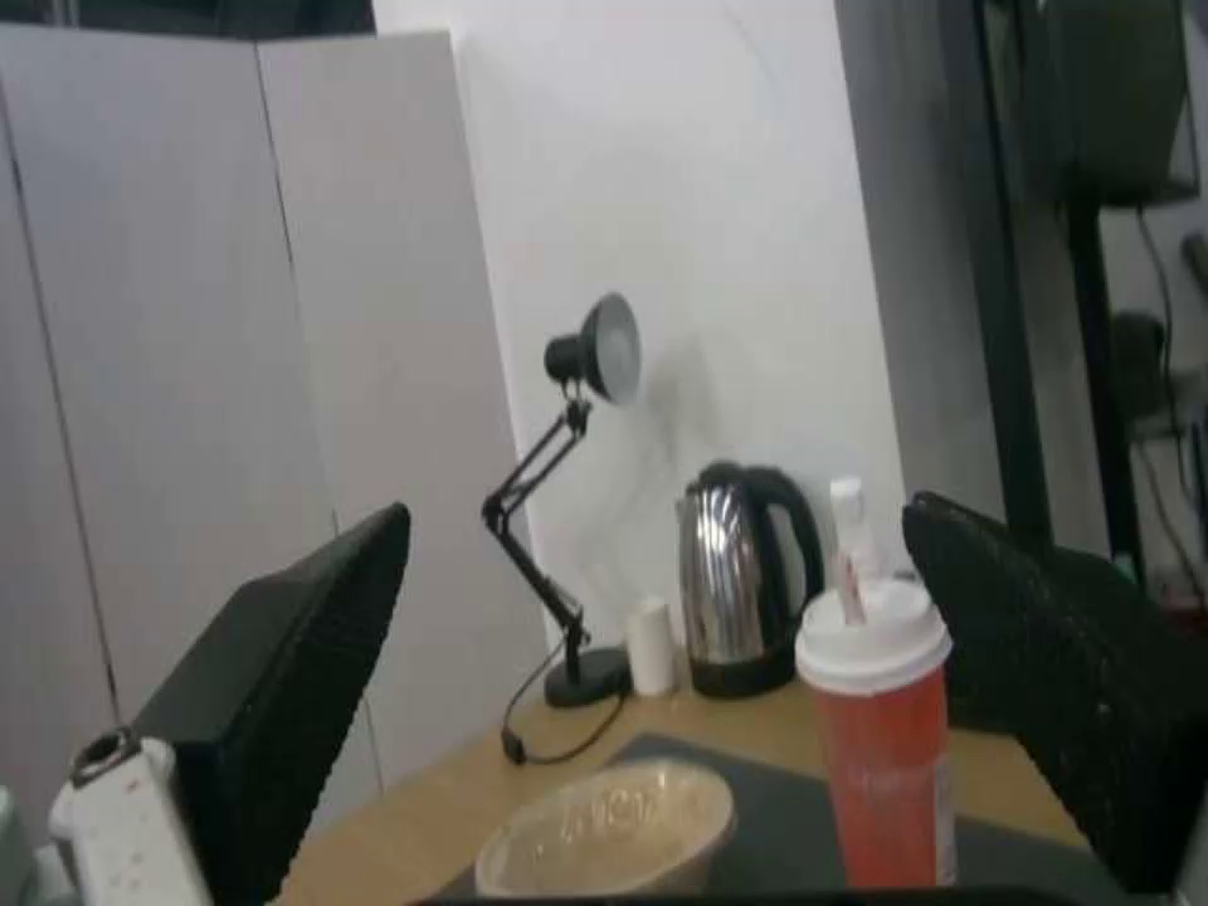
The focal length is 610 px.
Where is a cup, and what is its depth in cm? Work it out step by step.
Location: (881, 741)
Opposite edges: (804, 684), (943, 680)
Span in the image = √((943 − 804)² + (684 − 680)²) = 139 px
Physical span ≈ 7.5 cm
Depth = focal length × physical span ÷ span in the image = 610 × 7.5 ÷ 139 = 32.9 cm
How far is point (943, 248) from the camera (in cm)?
84.8
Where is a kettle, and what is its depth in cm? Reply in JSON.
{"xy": [743, 590], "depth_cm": 82.1}
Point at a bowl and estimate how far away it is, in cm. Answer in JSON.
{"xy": [612, 824], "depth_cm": 54.4}
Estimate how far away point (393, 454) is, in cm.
131.1
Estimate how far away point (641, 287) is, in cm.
104.7
